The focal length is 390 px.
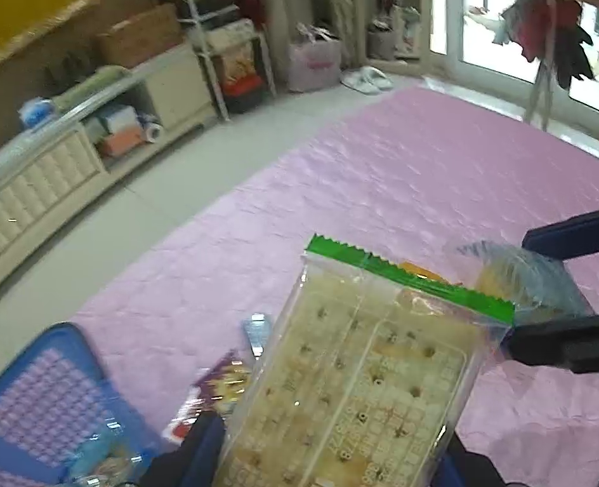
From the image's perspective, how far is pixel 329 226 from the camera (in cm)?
46.4

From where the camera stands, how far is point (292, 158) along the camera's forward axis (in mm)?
584

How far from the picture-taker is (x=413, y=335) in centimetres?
9.6

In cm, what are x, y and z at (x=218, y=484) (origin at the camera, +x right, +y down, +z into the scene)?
(-2.3, 6.5, 9.0)

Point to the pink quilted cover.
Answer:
[408,174]

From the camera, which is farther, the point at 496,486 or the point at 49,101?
the point at 49,101

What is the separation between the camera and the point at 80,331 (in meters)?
0.259

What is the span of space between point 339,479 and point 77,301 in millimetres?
1228

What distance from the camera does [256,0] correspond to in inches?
58.37

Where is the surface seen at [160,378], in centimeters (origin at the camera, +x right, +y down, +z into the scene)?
(-14.1, 13.0, 35.3)

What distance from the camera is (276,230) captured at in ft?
1.559

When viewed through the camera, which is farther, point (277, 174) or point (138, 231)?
point (138, 231)

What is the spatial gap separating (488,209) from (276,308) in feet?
0.939

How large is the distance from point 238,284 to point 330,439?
0.343 metres

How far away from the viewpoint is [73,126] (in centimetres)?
125.2

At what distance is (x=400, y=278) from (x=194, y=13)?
166.7 centimetres

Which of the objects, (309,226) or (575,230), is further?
(309,226)

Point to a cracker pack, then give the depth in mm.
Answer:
(345,428), 89 mm

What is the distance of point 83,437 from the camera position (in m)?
0.306
